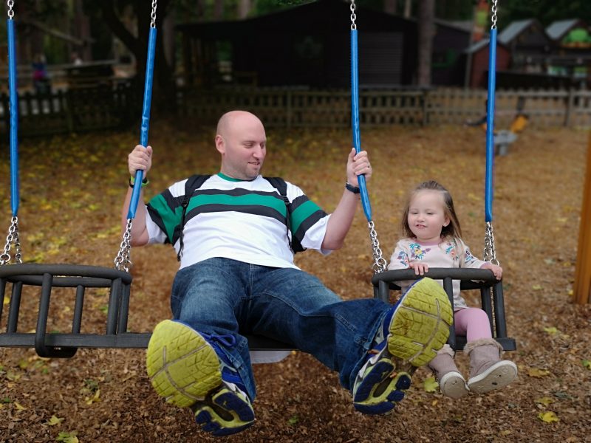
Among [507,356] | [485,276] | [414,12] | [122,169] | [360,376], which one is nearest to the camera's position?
[360,376]

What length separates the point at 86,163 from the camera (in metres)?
9.24

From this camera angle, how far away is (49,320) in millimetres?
4145

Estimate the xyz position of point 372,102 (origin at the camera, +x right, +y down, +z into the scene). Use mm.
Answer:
(1896, -2912, 14391)

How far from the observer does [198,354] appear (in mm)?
1830

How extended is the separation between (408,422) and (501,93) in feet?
36.6

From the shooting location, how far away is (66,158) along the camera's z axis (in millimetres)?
9539

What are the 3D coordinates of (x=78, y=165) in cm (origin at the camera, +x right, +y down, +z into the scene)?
(-338, -88, 912)

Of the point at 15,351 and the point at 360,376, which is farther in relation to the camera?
the point at 15,351

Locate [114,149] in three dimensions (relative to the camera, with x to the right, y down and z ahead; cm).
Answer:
(-317, -126, 1024)

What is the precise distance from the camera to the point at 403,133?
1192 cm

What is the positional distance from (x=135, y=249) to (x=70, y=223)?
46.2 inches

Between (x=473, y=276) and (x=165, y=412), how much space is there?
72.4 inches

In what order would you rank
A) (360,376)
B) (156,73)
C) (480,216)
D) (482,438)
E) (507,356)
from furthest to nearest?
1. (156,73)
2. (480,216)
3. (507,356)
4. (482,438)
5. (360,376)

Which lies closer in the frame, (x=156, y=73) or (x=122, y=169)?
(x=122, y=169)

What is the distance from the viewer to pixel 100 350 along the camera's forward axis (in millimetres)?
3781

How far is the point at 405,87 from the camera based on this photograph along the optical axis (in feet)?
45.6

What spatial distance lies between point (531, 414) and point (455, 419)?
1.35 ft

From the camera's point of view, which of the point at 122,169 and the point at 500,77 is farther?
the point at 500,77

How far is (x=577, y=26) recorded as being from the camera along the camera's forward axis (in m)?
32.6

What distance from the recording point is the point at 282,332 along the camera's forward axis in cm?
238

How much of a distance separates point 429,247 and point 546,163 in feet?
25.7

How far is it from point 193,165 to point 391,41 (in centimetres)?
1255
